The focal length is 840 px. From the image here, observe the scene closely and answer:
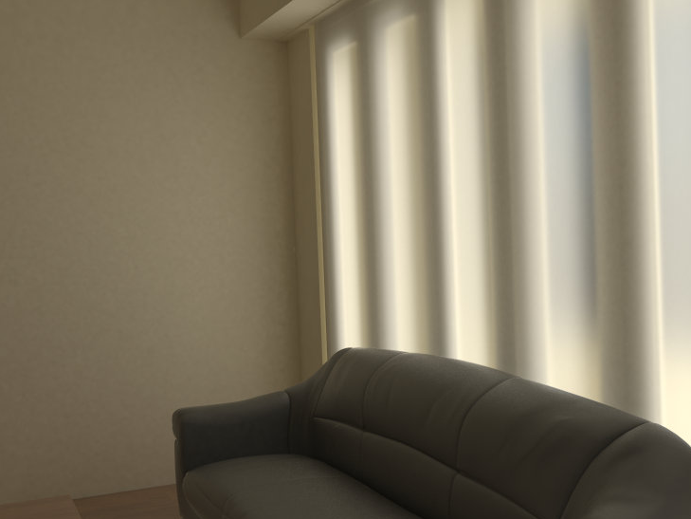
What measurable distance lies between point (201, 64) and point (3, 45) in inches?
43.3

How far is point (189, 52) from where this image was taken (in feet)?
15.9

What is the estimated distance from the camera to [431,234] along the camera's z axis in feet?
12.1

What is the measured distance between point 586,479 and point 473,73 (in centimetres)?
168

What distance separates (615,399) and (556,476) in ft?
1.49

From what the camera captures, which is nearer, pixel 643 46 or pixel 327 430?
pixel 643 46

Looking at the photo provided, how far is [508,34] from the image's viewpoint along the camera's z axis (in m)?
3.13

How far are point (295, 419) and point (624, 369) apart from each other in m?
1.70

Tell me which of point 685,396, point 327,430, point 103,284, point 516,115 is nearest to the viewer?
point 685,396

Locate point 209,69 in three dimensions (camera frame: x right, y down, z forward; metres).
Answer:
(-0.80, -1.12, 4.91)

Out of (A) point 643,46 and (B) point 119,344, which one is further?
(B) point 119,344

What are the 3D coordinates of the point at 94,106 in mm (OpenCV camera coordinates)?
(-1405, -854, 4626)

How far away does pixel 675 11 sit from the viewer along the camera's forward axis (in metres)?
2.44

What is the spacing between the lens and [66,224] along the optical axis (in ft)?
15.0

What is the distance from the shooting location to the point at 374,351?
367 centimetres

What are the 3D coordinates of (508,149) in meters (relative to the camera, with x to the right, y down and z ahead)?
(0.60, -0.41, 3.16)

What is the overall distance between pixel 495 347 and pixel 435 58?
1.24 m

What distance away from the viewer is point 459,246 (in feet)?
11.4

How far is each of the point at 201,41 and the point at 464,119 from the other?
2.11 meters

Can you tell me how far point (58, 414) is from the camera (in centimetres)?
456

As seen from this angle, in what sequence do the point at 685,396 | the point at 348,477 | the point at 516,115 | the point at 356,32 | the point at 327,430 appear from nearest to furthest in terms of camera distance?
the point at 685,396, the point at 516,115, the point at 348,477, the point at 327,430, the point at 356,32

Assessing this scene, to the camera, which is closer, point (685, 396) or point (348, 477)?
point (685, 396)

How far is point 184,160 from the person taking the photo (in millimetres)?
4854
